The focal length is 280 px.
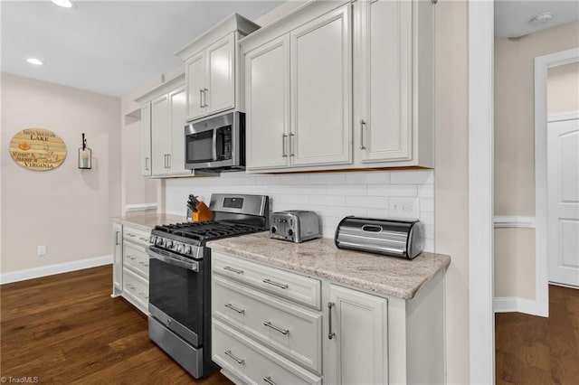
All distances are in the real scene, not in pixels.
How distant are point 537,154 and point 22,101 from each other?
623cm

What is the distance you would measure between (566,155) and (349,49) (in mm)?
3780

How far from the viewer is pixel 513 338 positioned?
2.35 metres

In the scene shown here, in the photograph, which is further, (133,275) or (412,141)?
(133,275)

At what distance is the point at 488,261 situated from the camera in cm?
142

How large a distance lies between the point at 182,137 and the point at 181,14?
3.58 feet

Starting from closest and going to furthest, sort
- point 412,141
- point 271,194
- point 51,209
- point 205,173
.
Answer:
point 412,141, point 271,194, point 205,173, point 51,209

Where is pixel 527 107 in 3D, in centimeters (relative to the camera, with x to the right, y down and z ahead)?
(237, -84, 282)

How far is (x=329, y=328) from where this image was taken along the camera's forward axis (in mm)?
1267

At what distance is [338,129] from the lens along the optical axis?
1600mm

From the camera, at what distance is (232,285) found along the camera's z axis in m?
1.72

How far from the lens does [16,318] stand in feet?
9.15

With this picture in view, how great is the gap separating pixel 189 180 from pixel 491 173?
2.95m

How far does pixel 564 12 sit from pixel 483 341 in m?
2.91

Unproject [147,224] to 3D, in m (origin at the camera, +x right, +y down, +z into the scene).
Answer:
(-1.37, 0.31, 2.72)

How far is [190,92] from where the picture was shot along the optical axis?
2.58 m

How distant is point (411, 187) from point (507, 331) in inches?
74.5

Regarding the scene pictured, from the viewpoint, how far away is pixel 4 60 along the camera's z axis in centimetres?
338

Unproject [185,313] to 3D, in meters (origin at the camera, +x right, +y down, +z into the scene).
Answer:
(-0.72, 0.84, 1.97)

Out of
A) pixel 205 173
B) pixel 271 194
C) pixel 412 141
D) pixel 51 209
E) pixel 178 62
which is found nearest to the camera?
pixel 412 141

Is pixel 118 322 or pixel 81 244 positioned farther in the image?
pixel 81 244

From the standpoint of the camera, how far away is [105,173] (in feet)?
15.3

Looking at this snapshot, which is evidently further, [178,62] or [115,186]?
[115,186]
